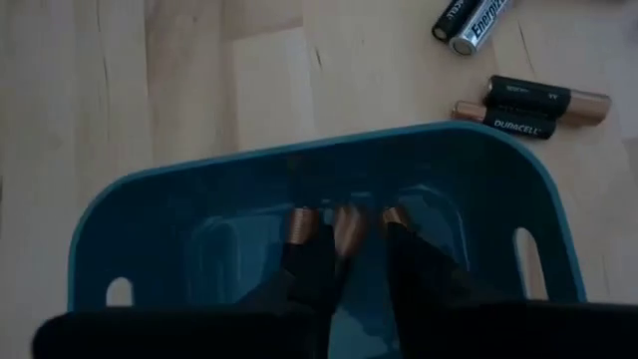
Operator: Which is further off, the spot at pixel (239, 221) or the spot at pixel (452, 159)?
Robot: The spot at pixel (239, 221)
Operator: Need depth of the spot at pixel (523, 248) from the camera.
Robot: 14.7 cm
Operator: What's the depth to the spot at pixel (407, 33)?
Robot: 16.8 cm
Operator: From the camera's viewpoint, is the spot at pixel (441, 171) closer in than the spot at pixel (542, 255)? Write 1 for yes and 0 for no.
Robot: 0
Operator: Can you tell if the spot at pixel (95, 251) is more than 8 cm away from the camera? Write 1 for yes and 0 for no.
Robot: 1
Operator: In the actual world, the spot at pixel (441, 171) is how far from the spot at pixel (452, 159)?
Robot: 1.4 cm
